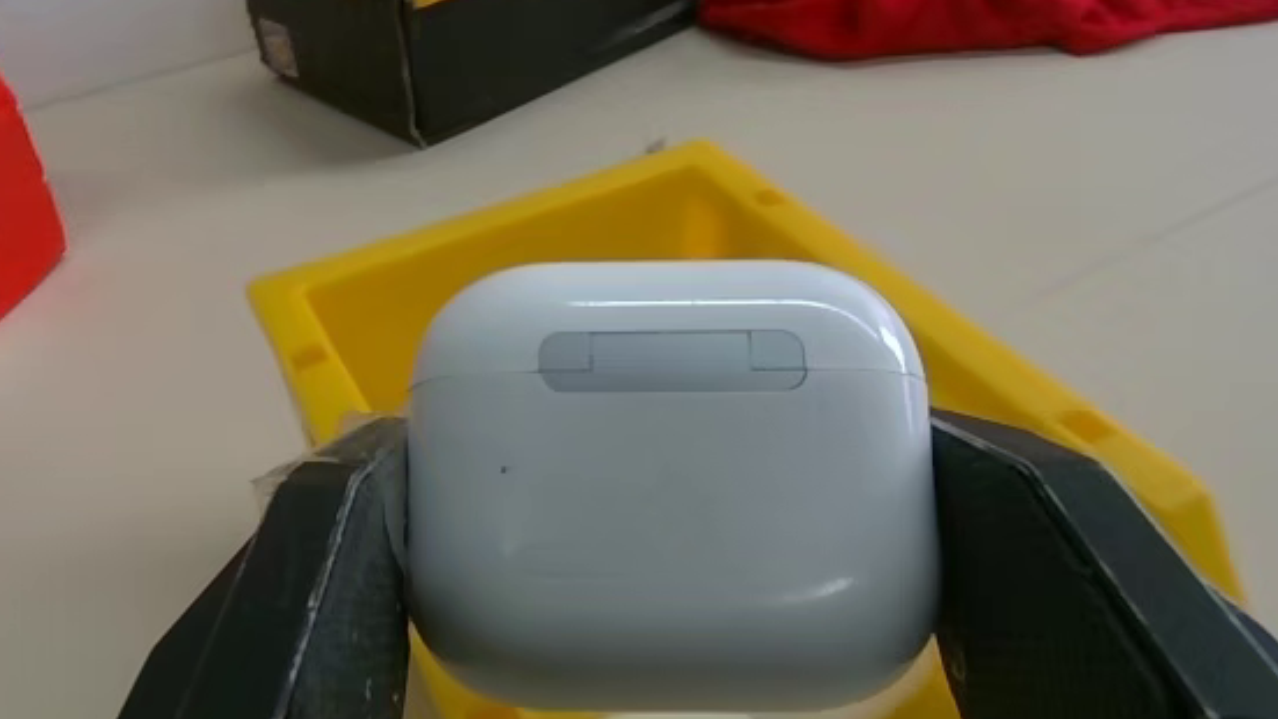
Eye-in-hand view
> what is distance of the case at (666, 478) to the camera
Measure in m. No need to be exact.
about 0.08 m
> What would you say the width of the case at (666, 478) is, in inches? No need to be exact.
about 2 in
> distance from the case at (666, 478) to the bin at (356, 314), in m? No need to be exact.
about 0.16 m
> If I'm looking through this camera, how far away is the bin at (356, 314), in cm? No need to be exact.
about 23 cm
